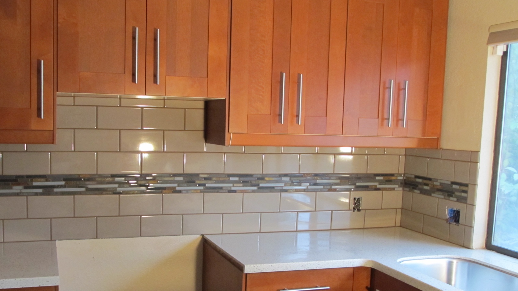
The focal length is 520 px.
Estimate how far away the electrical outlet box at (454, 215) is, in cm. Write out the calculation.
Opposite edges: (453, 208), (453, 223)
Real size ≈ 7.8 cm
Size in the image = 223 - 208 = 15 px
Depth = focal length * real size / size in the image = 520 * 7.8 / 15 = 270.4 cm
